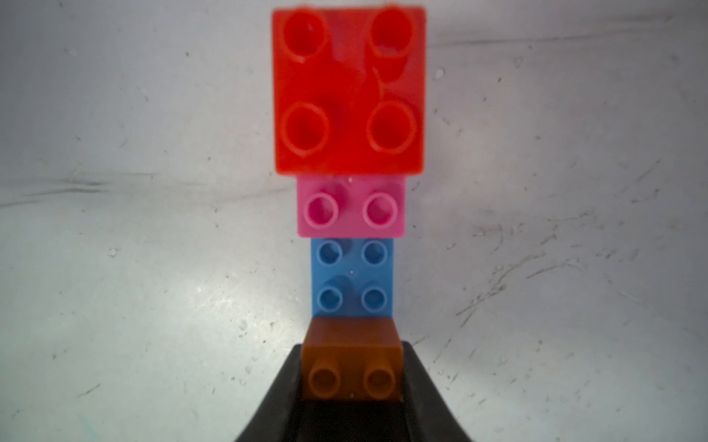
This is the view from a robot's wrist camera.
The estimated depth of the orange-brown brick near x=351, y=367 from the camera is 77mm.
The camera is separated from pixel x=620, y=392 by 117mm.
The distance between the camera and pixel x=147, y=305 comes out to 117mm.
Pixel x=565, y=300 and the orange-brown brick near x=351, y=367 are 105mm apart.
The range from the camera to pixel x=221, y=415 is 121mm.
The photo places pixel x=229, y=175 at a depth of 111mm.
